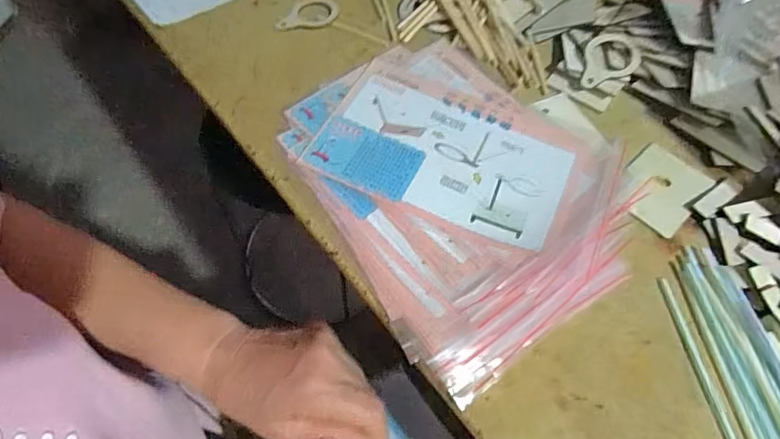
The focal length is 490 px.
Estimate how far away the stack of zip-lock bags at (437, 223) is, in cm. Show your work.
Opposite edges: (390, 48), (555, 326)
Physical size ≈ 26.5 cm
Size in pixels = √((555 − 390)² + (326 − 48)²) = 323 px
Depth = focal length × physical size / size in pixels = 490 × 26.5 / 323 = 40.2 cm
